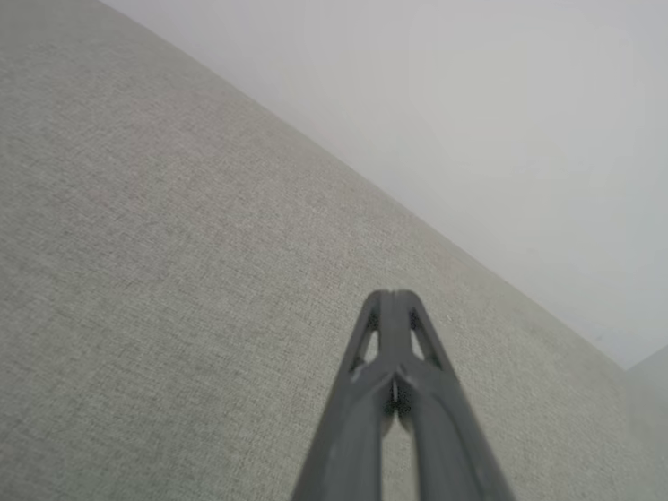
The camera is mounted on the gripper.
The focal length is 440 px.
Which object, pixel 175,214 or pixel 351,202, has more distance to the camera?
pixel 351,202
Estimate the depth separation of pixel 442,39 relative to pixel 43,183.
30.2 centimetres
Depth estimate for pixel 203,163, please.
31.7 centimetres
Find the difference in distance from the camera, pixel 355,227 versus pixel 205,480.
18.3 centimetres
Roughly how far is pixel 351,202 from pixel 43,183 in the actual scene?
22.7 centimetres
